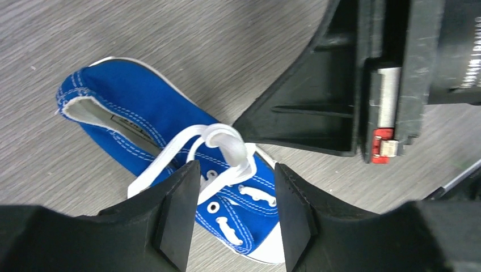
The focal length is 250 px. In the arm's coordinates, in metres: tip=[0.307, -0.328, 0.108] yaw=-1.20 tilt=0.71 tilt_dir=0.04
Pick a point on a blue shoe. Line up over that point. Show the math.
Blue shoe: pixel (146, 124)
Where the gripper would land: (226, 155)
Error right in the picture ≈ -0.054 m
Error up in the picture ≈ 0.021 m
Picture right, in the arm's axes = (cos(yaw), sin(yaw)) = (cos(-1.20), sin(-1.20)) = (0.362, -0.932)
Picture up, in the arm's axes = (-sin(yaw), cos(yaw)) = (0.932, 0.362)
Move = error right × picture right + error up × picture up = -0.054 × (0.362, -0.932) + 0.021 × (0.932, 0.362) = (0.000, 0.058) m
New position = tip + move = (0.307, -0.328) + (0.000, 0.058) = (0.307, -0.270) m
Length of the move = √(0.000² + 0.058²) = 0.058 m
Lined up to begin with (within 0.02 m)? 0.058 ≥ 0.02, so no
